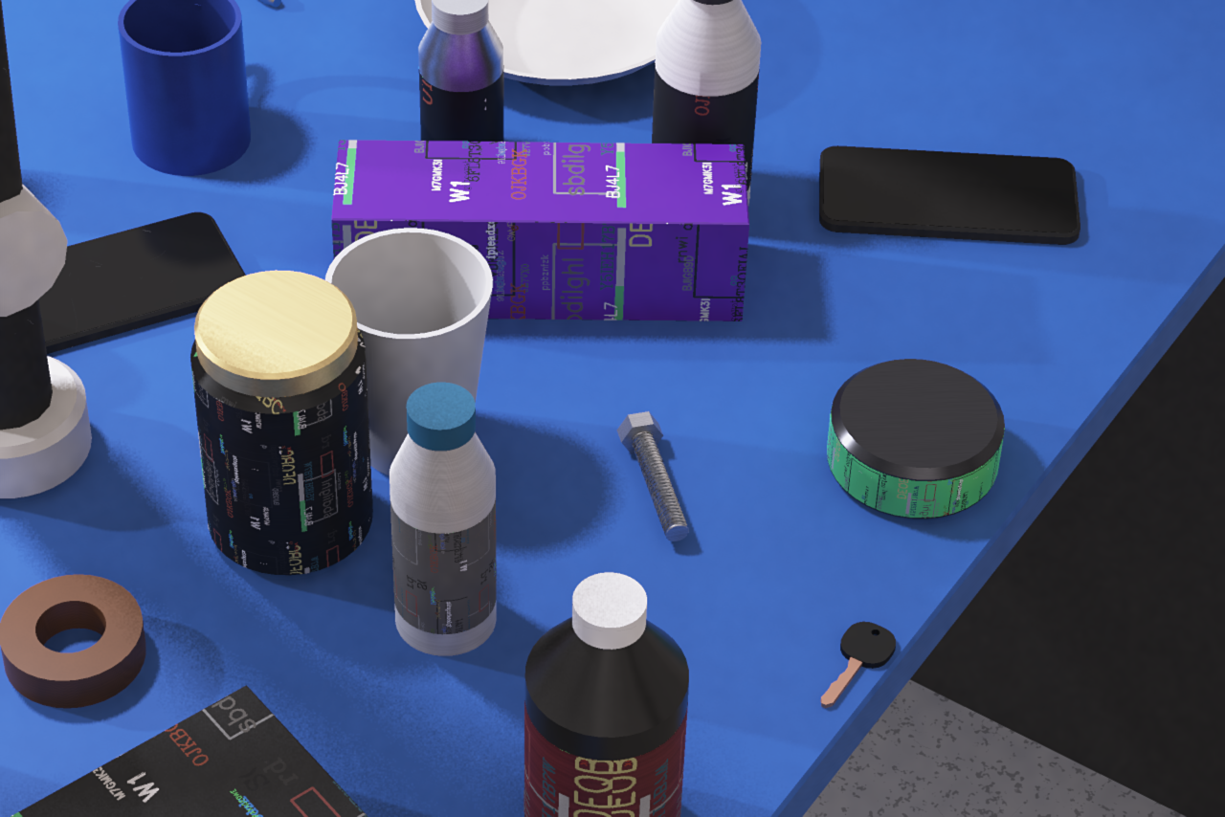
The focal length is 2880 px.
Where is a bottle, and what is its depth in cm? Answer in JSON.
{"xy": [443, 525], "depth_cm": 126.8}
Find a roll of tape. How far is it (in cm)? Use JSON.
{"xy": [77, 669], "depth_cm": 129.2}
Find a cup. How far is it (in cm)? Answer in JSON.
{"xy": [411, 301], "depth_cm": 140.9}
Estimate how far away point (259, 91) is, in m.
1.631
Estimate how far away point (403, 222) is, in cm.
145.0
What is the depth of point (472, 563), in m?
1.292
